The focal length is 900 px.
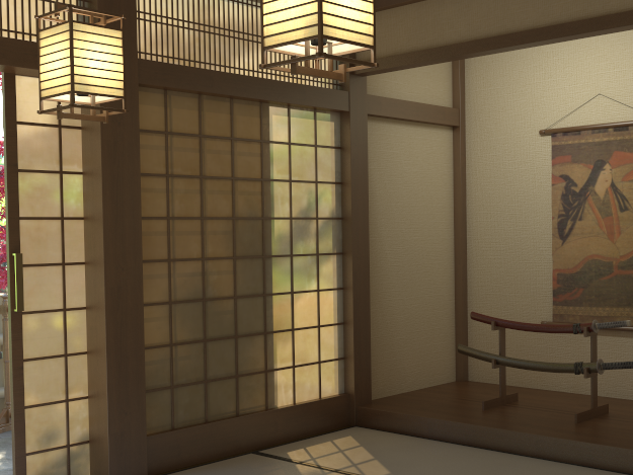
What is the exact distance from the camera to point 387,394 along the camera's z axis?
673 centimetres

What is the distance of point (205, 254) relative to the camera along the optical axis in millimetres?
5492

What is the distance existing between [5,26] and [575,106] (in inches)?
162

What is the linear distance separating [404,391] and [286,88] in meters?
2.53

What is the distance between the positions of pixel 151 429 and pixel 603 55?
13.6 ft

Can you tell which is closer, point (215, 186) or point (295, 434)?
point (215, 186)

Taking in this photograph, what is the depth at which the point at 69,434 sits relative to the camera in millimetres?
4912

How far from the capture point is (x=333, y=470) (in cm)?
514

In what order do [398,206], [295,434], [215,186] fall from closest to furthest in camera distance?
[215,186], [295,434], [398,206]

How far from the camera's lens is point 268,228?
5.89 m

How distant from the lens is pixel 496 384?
283 inches

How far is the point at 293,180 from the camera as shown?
238 inches

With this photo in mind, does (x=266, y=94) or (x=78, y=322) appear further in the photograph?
(x=266, y=94)

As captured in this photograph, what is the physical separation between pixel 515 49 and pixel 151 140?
2287mm

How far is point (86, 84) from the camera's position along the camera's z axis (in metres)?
3.14

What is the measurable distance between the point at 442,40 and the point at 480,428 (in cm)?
252

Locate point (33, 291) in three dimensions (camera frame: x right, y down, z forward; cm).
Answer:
(-151, 29, 478)

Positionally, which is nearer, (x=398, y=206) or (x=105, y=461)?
(x=105, y=461)

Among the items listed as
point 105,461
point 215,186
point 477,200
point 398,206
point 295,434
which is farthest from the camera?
point 477,200

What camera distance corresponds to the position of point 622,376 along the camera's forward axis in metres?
6.48

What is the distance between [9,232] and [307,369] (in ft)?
7.59

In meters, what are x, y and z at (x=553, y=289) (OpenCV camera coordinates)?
(1.81, 0.39, 6.83)

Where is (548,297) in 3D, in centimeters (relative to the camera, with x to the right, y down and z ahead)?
(178, 46, 688)
